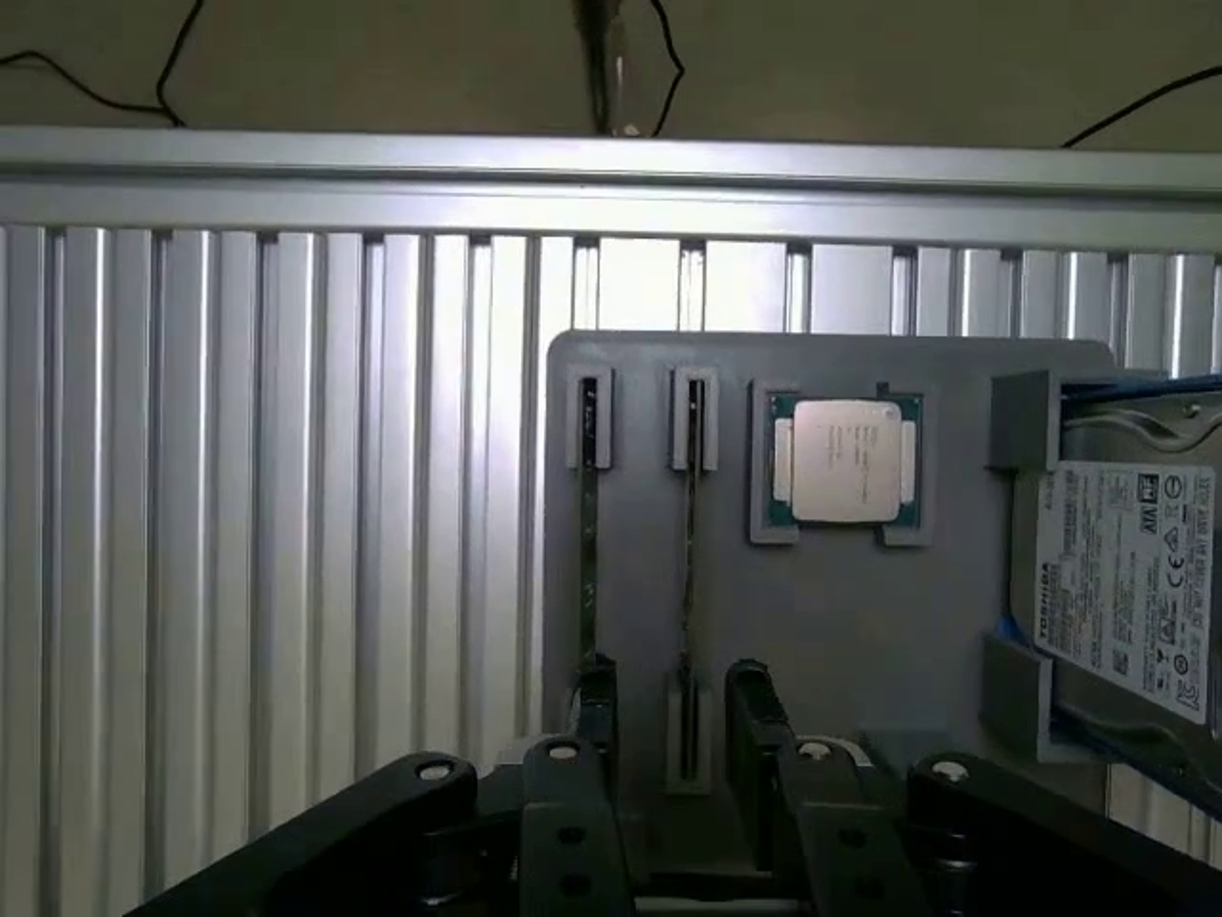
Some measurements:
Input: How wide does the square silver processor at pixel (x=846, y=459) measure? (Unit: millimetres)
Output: around 38 millimetres
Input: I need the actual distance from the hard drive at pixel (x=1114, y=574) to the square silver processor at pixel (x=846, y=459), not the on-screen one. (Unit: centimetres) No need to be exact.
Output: around 8 centimetres
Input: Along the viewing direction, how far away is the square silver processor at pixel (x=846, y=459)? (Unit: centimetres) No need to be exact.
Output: around 26 centimetres
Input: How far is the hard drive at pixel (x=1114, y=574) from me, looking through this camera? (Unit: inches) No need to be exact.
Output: around 8 inches
